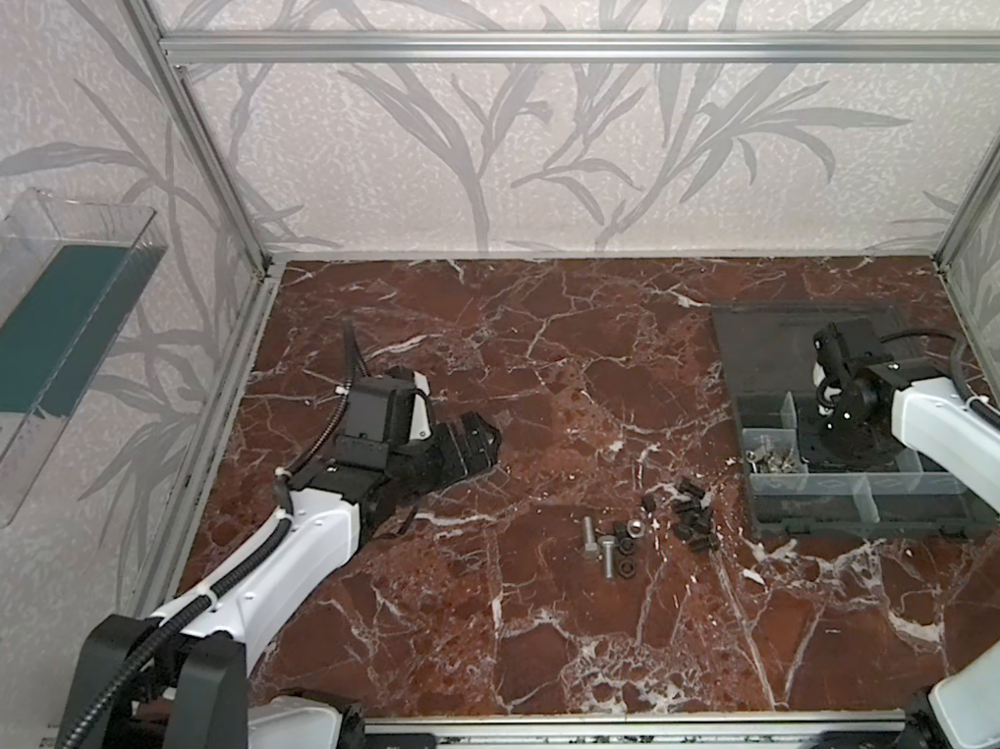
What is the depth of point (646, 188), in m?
1.179
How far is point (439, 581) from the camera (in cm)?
88.9
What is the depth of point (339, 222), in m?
1.222
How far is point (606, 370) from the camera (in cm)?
109.0
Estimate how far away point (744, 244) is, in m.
1.275
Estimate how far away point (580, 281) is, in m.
1.211
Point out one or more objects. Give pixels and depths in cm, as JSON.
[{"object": "pile of screws and nuts", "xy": [617, 558], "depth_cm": 89.4}, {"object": "silver wing nut in box", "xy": [766, 458], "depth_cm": 96.4}, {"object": "black socket screw", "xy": [694, 515], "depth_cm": 93.2}]
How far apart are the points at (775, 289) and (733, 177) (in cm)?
19.7
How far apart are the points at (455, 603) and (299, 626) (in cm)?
18.5
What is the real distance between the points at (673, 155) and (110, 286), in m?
0.777
